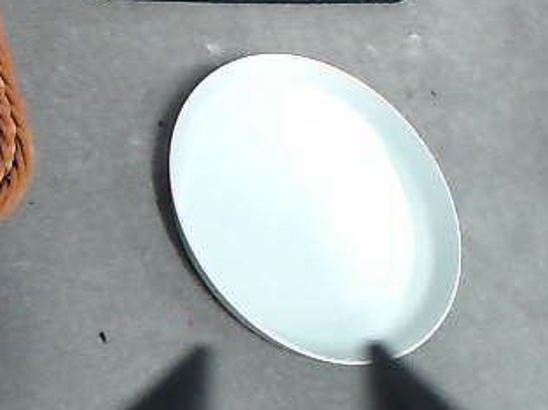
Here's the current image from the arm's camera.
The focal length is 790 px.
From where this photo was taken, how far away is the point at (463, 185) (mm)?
approx. 526 mm
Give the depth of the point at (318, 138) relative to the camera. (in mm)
approx. 469 mm
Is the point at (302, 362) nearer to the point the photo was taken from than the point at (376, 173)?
yes
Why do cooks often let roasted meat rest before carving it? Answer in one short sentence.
Resting helps the meat keep more of its juices when it is cut.
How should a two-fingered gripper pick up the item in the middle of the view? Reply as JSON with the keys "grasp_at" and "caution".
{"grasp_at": "the raised rim, with one finger inside and one outside", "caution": "grip gently and keep it level while lifting"}
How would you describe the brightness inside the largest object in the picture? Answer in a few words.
Very bright, with washed-out highlights.
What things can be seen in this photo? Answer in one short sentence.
A pale oval dish lies on a grey surface, with part of a braided orange item at the left, a dark edge at the top and blurry dark gripper tips at the bottom.
